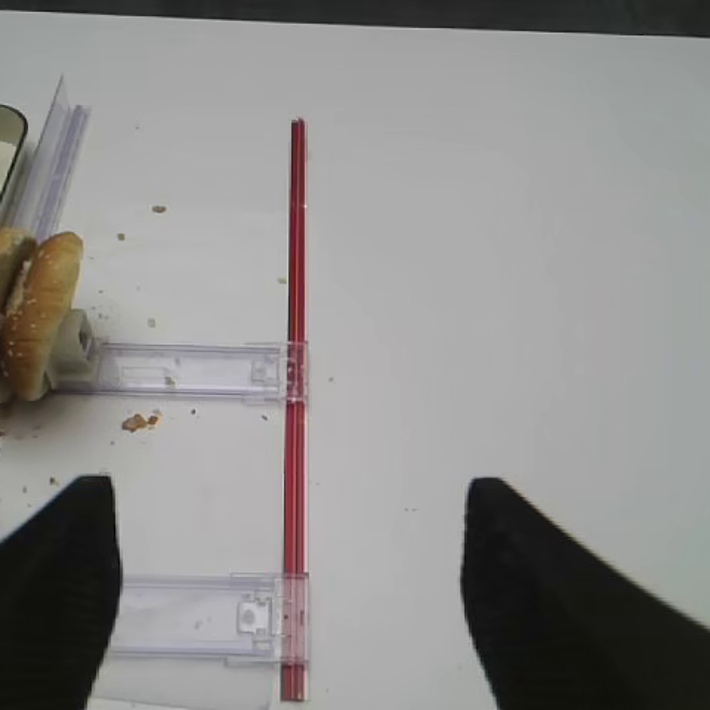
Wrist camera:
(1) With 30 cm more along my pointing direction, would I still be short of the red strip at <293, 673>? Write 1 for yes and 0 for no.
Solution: 0
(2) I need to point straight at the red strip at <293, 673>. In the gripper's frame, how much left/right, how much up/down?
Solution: 0.1 cm right and 17.7 cm down
